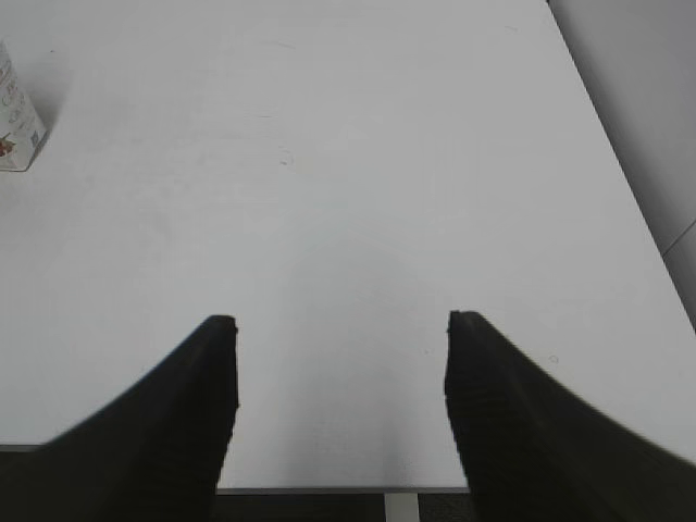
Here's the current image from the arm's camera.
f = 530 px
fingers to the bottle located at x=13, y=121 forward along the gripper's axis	31.7 centimetres
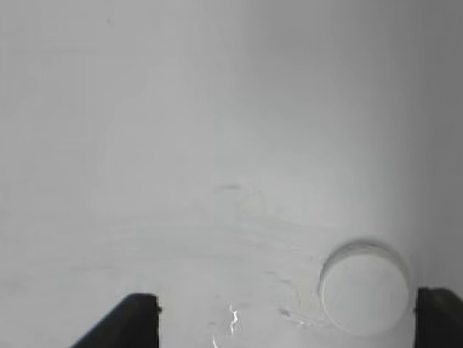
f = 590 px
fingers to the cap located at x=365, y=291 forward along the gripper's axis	12.0 centimetres
